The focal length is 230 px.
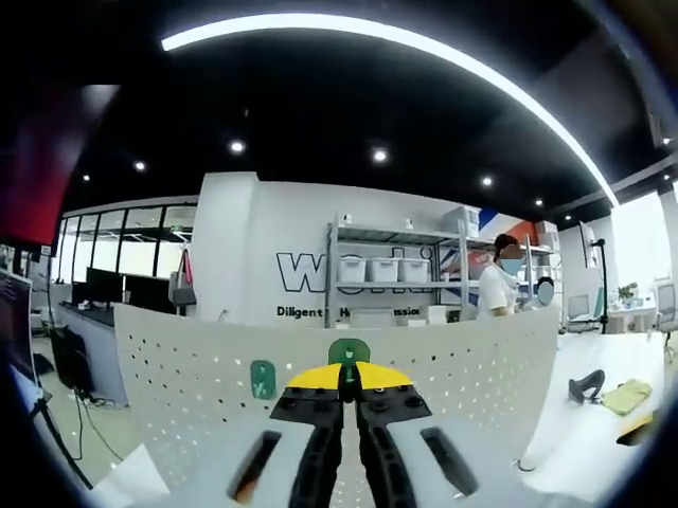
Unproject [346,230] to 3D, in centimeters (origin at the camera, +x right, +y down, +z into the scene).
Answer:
(2.2, -29.2, 224.4)

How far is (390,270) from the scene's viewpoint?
2204 mm

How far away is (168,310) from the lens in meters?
2.415

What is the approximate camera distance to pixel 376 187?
302.9 centimetres

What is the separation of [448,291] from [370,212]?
1.556m

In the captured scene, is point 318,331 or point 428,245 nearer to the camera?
point 318,331

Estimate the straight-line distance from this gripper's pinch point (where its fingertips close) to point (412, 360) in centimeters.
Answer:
12.9

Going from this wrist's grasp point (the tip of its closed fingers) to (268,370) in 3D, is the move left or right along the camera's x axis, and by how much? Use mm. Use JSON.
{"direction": "left", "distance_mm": 71}

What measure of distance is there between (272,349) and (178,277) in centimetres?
246.8

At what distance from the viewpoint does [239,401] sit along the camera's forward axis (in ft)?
0.585

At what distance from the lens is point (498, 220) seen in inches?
133.20

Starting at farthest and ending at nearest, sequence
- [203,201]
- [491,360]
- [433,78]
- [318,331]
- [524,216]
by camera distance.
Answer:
[524,216] → [203,201] → [433,78] → [491,360] → [318,331]

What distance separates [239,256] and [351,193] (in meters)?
1.633

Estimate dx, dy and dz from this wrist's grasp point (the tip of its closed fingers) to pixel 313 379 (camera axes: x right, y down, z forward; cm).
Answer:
(-1.1, 0.1, -3.9)

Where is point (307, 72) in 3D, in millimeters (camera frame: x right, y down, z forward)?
(-357, -1804, 1582)

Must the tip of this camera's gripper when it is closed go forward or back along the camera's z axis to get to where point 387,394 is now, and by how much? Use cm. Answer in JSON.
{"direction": "back", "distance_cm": 5.4}

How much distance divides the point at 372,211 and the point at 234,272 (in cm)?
188.6

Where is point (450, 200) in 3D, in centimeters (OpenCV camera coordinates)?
(179.9, -99.6, 341.4)

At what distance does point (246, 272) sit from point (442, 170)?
2980 millimetres

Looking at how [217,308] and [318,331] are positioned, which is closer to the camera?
[318,331]

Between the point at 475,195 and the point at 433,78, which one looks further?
the point at 475,195

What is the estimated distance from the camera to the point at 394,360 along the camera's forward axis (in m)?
0.210

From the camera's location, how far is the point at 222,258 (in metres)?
2.249

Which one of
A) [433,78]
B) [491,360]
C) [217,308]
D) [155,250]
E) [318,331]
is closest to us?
[318,331]

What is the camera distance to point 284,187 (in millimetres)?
2762

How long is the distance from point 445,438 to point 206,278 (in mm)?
2661

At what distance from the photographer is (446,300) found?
286.3 centimetres
